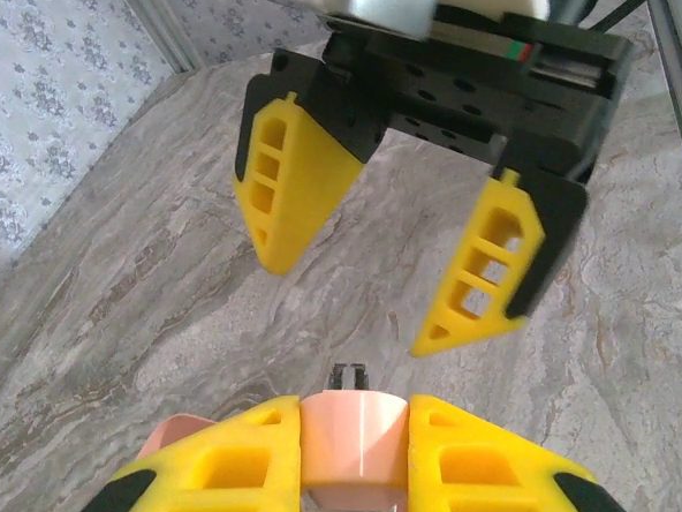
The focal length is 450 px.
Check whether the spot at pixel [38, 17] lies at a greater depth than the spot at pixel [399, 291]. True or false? true
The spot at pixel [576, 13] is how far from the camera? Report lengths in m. 0.143 metres
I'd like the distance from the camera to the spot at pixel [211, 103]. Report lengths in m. 0.665 metres
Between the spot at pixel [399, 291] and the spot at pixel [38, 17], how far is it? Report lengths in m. 0.636 metres
